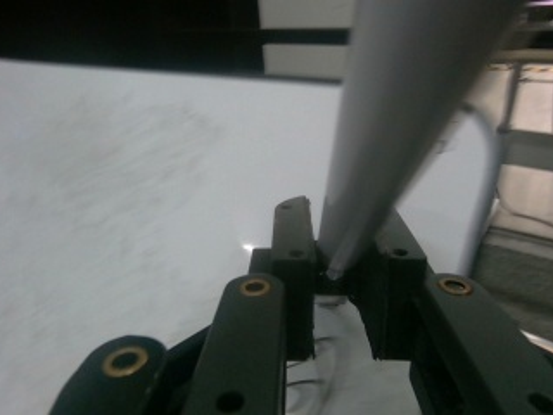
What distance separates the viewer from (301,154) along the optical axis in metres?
0.145

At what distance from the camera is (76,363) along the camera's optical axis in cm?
15.8

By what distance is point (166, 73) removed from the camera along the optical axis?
0.660 ft

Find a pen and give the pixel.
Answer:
[391, 130]

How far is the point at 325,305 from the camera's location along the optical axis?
0.099m

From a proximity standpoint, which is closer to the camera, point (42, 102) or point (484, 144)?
point (484, 144)

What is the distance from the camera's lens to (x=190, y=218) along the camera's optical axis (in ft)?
0.521

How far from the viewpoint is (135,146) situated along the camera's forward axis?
19.2 centimetres

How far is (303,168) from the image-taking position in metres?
0.143

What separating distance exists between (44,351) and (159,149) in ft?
0.336

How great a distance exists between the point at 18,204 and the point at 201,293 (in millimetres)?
143

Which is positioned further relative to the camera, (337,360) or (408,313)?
(337,360)

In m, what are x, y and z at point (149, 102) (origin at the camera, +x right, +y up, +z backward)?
(-0.066, 0.054, -0.199)

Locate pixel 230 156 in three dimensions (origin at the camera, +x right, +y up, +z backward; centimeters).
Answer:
(-1.9, 2.2, -16.1)

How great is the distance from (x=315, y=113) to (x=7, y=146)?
21.0cm

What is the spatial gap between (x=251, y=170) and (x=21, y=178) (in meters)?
0.157

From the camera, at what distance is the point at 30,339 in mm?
176
